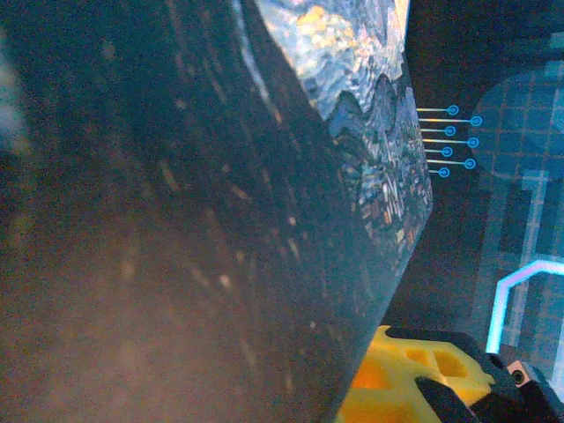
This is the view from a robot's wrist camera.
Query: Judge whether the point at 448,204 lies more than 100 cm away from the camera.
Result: No
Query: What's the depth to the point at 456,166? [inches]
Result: Approx. 24 in
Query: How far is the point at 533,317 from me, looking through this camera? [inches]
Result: Approx. 22 in
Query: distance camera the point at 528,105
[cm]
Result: Approx. 55 cm
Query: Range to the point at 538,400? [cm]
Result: Approx. 12 cm
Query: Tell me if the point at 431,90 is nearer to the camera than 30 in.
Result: Yes
